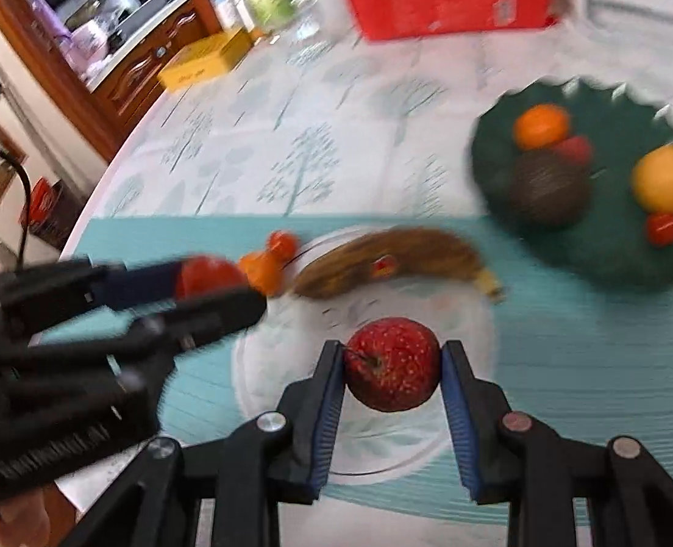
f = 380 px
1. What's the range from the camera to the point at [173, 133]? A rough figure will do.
~0.54 m
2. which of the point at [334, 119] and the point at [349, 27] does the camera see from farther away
The point at [349, 27]
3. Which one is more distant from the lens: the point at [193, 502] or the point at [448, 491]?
The point at [448, 491]
